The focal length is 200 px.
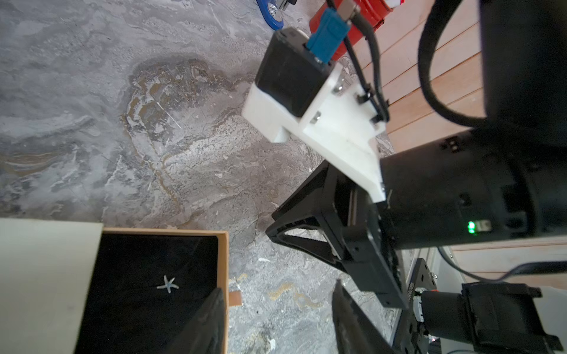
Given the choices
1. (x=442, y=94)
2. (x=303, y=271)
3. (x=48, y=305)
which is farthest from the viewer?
(x=442, y=94)

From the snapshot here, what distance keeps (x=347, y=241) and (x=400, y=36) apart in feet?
1.85

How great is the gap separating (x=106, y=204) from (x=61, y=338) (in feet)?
0.23

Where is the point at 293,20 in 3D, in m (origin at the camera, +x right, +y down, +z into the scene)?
(0.026, -0.259, 0.343)

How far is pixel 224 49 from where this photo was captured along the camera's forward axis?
228mm

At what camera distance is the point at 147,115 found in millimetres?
159

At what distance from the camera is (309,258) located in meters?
0.22

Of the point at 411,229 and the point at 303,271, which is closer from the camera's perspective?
the point at 411,229

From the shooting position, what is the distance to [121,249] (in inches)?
4.39

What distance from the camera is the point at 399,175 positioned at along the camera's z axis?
0.12 m

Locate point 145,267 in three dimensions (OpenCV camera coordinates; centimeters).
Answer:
(-7.8, 4.7, 11.6)

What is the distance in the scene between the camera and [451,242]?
101 mm

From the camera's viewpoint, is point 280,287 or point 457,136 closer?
point 457,136

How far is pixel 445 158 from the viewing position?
108 millimetres

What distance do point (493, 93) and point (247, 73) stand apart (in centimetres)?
22.2

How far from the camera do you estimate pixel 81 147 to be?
129mm

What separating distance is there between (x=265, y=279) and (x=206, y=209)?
0.266ft

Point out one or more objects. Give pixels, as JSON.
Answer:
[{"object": "jewelry box", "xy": [42, 276]}]
